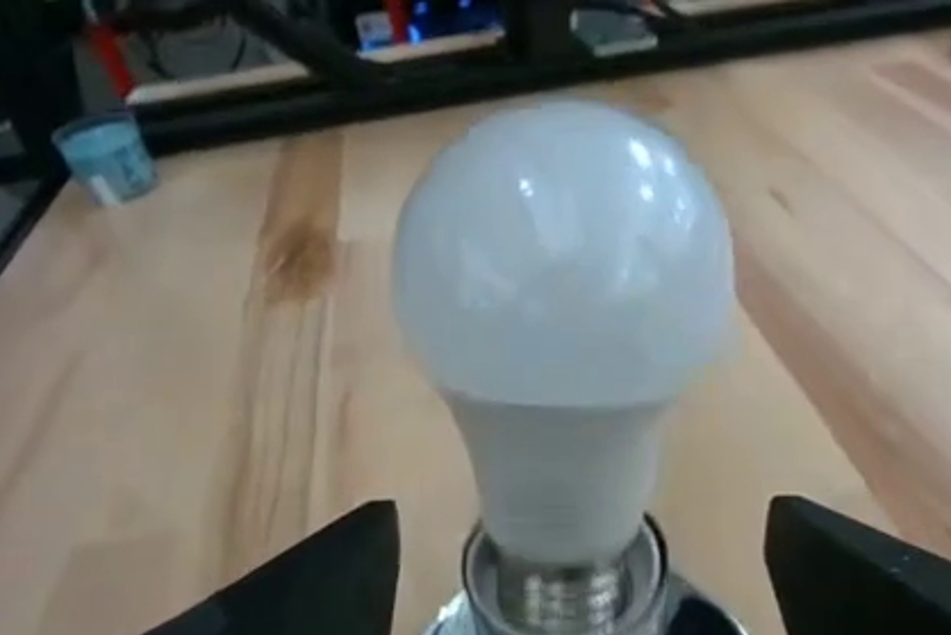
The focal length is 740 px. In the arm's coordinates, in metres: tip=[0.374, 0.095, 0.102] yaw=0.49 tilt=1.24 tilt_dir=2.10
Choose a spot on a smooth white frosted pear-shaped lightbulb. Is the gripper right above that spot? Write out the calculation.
Smooth white frosted pear-shaped lightbulb: at (565, 251)
Going straight down, the gripper lands at: (610, 531)
Gap right in the image ~ -0.002 m
Gap up in the image ~ 0.002 m
Image right, in the arm's axes = (cos(yaw), sin(yaw)) = (cos(0.49), sin(0.49)) = (0.882, 0.471)
Image up, in the arm's axes = (-sin(yaw), cos(yaw)) = (-0.471, 0.882)
Move = gap right * image right + gap up * image up = -0.002 * (0.882, 0.471) + 0.002 * (-0.471, 0.882) = (-0.003, 0.001) m
Goal = tip + move = (0.374, 0.095) + (-0.003, 0.001) = (0.371, 0.096) m
Length of the move = sqrt((-0.003)**2 + 0.001**2) = 0.003 m
Lined up (within 0.02 m)? 0.003 < 0.02, so yes
